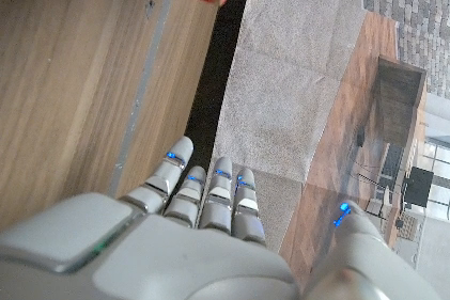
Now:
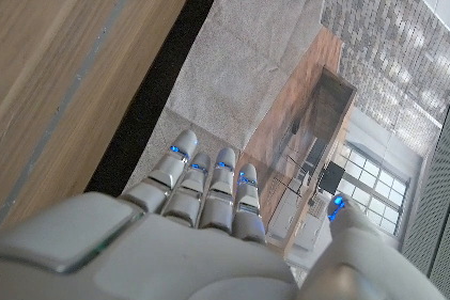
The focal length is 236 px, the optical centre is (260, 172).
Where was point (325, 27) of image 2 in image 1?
[370, 11]
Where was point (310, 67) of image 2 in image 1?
[363, 63]
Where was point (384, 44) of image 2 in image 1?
[448, 6]
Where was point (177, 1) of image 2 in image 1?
[203, 40]
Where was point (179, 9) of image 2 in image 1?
[205, 47]
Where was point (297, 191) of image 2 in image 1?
[379, 213]
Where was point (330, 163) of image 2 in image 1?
[413, 170]
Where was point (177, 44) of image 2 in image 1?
[211, 84]
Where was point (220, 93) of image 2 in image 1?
[267, 124]
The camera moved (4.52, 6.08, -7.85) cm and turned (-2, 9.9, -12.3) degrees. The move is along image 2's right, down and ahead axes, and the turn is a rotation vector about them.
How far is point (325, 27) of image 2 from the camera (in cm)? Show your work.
In image 1: (370, 11)
Lens distortion: small, but non-square pixels can throw off triangulation
Depth ≈ 63.7 cm
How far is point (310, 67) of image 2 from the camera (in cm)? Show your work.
In image 1: (363, 63)
Lens distortion: small, but non-square pixels can throw off triangulation
Depth ≈ 62.6 cm
